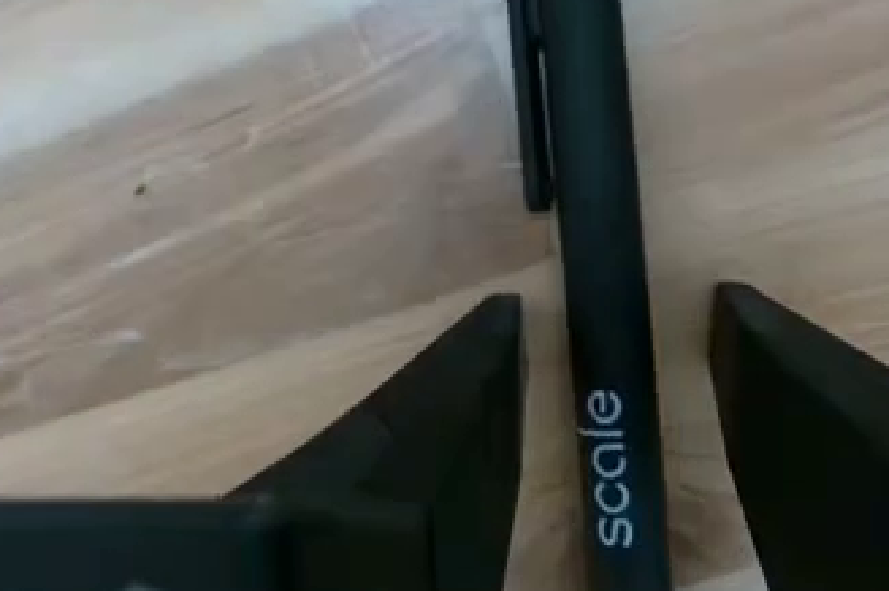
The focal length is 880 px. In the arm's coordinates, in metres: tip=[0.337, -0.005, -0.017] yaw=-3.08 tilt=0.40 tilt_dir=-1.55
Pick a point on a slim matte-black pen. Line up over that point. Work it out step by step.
Slim matte-black pen: at (592, 193)
Where the gripper would land: (613, 326)
Error right in the image ≈ -0.003 m
Error up in the image ≈ 0.016 m
Image right, in the arm's axes = (cos(yaw), sin(yaw)) = (cos(-3.08), sin(-3.08)) = (-0.998, -0.062)
Image up, in the arm's axes = (-sin(yaw), cos(yaw)) = (0.062, -0.998)
Move = error right × image right + error up × image up = -0.003 × (-0.998, -0.062) + 0.016 × (0.062, -0.998) = (0.004, -0.016) m
New position = tip + move = (0.337, -0.005) + (0.004, -0.016) = (0.341, -0.021) m
Distance to move = √(0.004² + (-0.016)²) = 0.016 m
Lined up before the move (within 0.02 m)? 0.016 < 0.02, so yes
